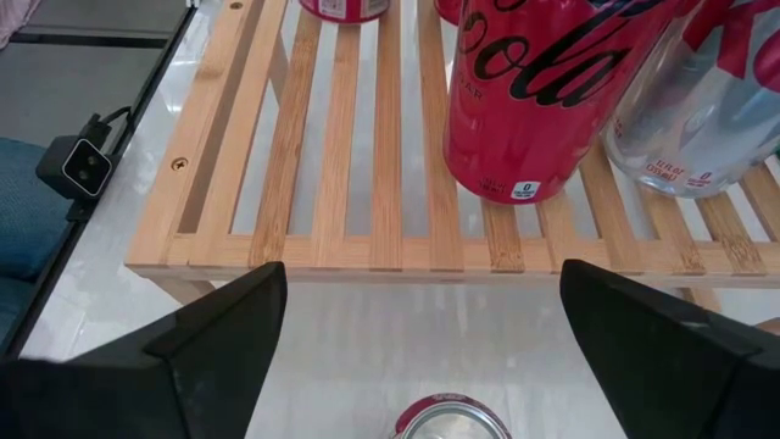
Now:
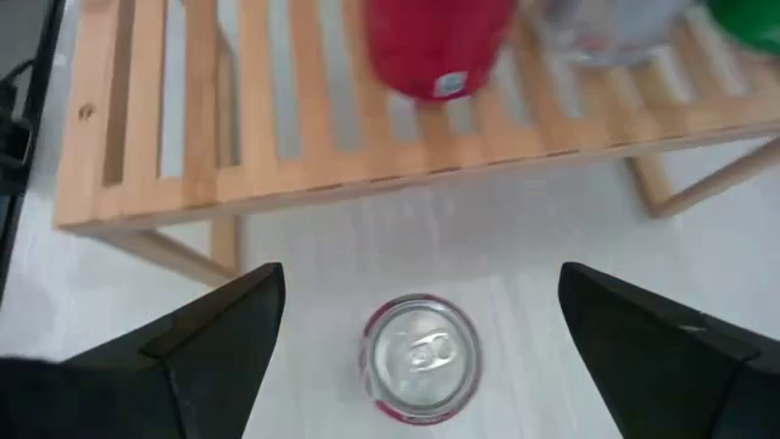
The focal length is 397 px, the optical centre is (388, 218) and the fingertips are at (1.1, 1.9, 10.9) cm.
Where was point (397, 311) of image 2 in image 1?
[437, 410]
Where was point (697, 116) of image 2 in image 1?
[771, 257]
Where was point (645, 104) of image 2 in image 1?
[714, 237]
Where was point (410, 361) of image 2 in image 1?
out of view
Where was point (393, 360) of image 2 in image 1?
out of view
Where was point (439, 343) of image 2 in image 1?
out of view
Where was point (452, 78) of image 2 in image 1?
[525, 185]
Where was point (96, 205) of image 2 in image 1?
[167, 250]
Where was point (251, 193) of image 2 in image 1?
[314, 264]
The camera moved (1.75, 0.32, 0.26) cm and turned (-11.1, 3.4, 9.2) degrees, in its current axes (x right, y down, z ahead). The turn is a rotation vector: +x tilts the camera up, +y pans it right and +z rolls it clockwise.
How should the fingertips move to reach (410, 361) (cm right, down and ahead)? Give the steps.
Match in image 1: out of view, so can't triangulate
Estimated depth ≈ 19.2 cm
Right of the camera = (x − centre x) × depth ÷ focal length = (410 − 388) × 19.2 ÷ 397 = 1.1 cm
Down from the camera = (y − centre y) × depth ÷ focal length = (361 − 218) × 19.2 ÷ 397 = 6.9 cm
Offset = (right, down, depth) − fingertips = (1.1, 6.9, 19.2) − (1.1, 1.9, 10.9) = (0.0, 5.0, 8.3) cm
Between the fingers? no
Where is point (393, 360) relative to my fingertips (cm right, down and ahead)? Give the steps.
Match in image 1: out of view, so can't triangulate
Estimated depth ≈ 19.2 cm
Right of the camera = (x − centre x) × depth ÷ focal length = (393 − 388) × 19.2 ÷ 397 = 0.2 cm
Down from the camera = (y − centre y) × depth ÷ focal length = (360 − 218) × 19.2 ÷ 397 = 6.9 cm
Offset = (right, down, depth) − fingertips = (0.2, 6.9, 19.2) − (1.1, 1.9, 10.9) = (-0.9, 5.0, 8.3) cm
Between the fingers? no
